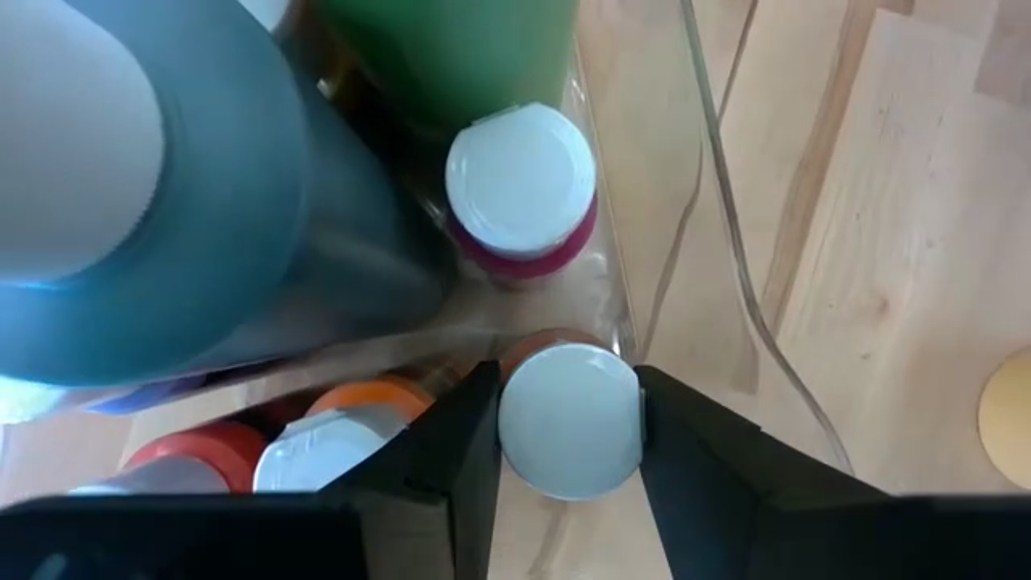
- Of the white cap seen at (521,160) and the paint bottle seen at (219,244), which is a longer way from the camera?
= white cap
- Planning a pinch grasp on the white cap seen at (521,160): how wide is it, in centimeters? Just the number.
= 2.6
